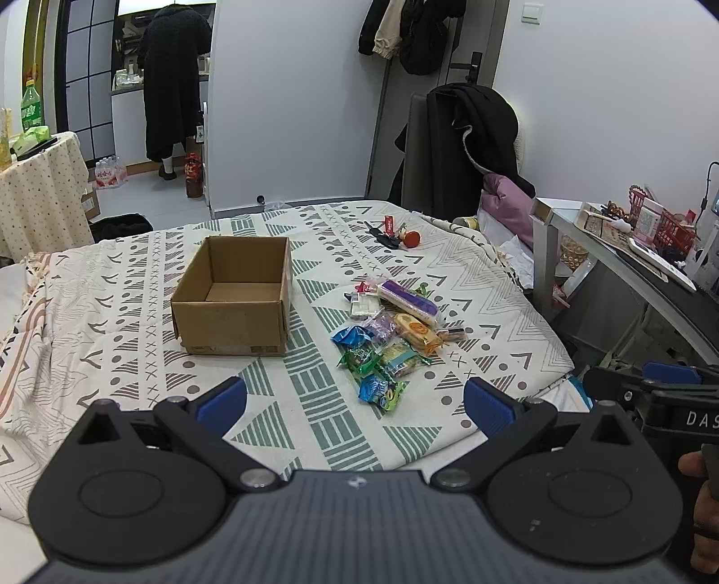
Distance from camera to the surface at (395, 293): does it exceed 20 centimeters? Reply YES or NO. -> YES
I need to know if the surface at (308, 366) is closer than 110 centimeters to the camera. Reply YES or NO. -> YES
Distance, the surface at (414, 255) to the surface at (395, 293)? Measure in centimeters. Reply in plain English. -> Between the surface at (414, 255) and the surface at (395, 293), the distance is 21.6 centimeters.
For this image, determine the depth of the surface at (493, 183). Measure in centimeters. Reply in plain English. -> In this image, the depth of the surface at (493, 183) is roughly 89.9 centimeters.
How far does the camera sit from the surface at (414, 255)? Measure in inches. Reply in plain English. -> The range from the camera to the surface at (414, 255) is 29.9 inches.
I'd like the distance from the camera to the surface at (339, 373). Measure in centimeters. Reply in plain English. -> Along the camera's viewing axis, the surface at (339, 373) is 46.9 centimeters out.
